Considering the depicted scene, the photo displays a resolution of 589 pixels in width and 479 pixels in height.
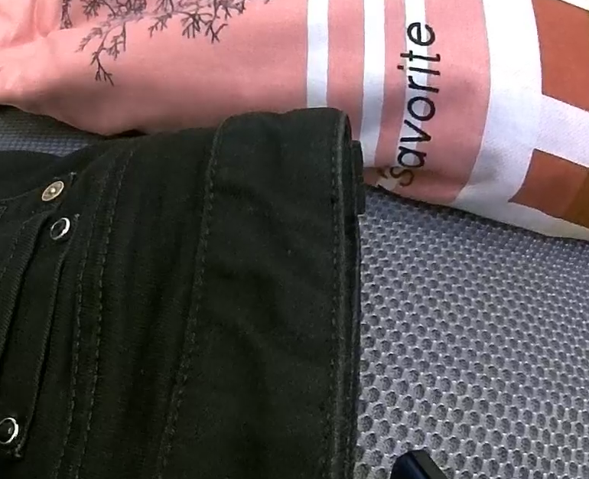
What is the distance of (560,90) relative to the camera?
16.9 centimetres

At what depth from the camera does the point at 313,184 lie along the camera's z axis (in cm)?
11.6

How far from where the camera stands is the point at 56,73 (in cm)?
21.2

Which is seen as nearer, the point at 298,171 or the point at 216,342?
the point at 216,342

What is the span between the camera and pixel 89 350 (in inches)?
4.11

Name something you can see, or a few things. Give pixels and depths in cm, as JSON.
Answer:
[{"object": "pink pillow", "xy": [386, 27], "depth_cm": 17.9}, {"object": "grey honeycomb-textured mat", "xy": [577, 408], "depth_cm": 14.5}]

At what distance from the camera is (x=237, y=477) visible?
0.074 metres

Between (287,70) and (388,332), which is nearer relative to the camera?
(388,332)

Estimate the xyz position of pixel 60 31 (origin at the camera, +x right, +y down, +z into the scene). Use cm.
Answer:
(-12.9, -12.9, 23.6)

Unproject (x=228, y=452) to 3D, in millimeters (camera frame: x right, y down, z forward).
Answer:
(-11, 38, 78)

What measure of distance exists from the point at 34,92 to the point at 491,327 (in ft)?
0.825

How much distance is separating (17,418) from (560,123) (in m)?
0.218

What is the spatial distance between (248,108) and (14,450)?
0.526 feet

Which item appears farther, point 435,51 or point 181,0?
point 181,0

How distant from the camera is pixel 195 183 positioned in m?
0.126

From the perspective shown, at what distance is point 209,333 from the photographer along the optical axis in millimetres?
98

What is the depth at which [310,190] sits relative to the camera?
0.378 feet

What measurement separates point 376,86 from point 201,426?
0.149 metres
